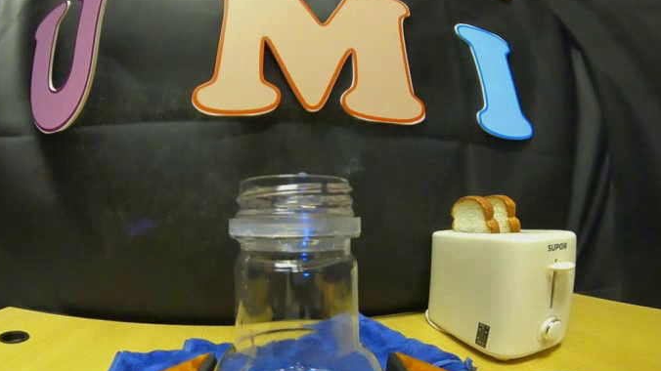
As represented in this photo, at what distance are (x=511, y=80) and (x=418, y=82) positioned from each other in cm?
26.6

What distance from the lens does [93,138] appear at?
1.252 ft

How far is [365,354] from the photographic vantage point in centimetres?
10.0

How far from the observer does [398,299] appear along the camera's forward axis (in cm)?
45.5

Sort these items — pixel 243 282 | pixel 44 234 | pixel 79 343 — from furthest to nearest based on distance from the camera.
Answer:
pixel 44 234, pixel 79 343, pixel 243 282

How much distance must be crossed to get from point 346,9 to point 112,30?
39.5cm

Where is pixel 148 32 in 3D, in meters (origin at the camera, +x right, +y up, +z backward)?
(-0.279, 0.295, -0.386)

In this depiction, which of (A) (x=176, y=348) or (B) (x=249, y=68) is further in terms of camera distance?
(B) (x=249, y=68)

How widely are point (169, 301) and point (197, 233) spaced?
0.456 feet

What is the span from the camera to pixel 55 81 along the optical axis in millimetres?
348

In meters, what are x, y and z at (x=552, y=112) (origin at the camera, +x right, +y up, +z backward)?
(0.536, 0.219, -0.597)

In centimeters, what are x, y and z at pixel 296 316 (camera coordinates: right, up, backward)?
(-1.0, -4.6, -8.9)

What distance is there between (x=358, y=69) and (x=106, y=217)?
46.3cm

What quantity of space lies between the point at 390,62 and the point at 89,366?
25.62 inches

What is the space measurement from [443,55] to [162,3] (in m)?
0.496

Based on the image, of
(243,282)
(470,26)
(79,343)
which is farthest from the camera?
(470,26)

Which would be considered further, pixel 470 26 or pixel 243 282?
pixel 470 26

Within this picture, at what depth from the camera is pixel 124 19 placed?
14.68 inches

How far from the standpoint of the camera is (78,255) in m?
0.369

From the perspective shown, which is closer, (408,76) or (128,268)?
(128,268)

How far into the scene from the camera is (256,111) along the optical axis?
42.0 centimetres

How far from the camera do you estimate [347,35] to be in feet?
1.494

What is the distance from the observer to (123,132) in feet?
1.291
